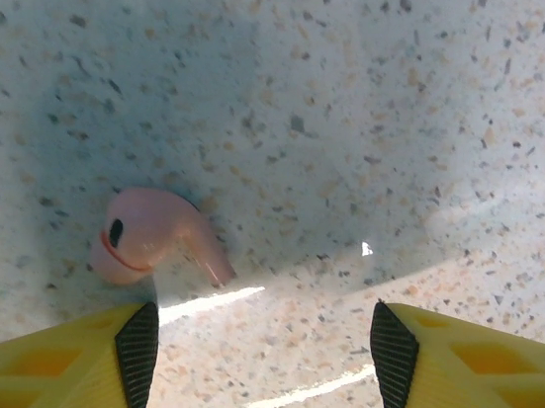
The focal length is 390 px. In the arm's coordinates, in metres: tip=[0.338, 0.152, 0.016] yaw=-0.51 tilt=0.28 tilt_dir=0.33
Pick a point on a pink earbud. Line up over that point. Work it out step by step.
Pink earbud: at (145, 219)
Spot straight below the gripper: (259, 309)
Gap right in the image ≈ -0.025 m
Gap up in the image ≈ 0.030 m
Image right, in the arm's axes = (cos(yaw), sin(yaw)) = (cos(-0.51), sin(-0.51)) = (0.873, -0.488)
Image up, in the arm's axes = (-sin(yaw), cos(yaw)) = (0.488, 0.873)
Move = gap right × image right + gap up × image up = -0.025 × (0.873, -0.488) + 0.030 × (0.488, 0.873) = (-0.007, 0.038) m
Target = tip + move = (0.338, 0.152) + (-0.007, 0.038) = (0.331, 0.190) m
Distance to move = √((-0.007)² + 0.038²) = 0.039 m
Lined up before moving (within 0.02 m)? 0.039 ≥ 0.02, so no
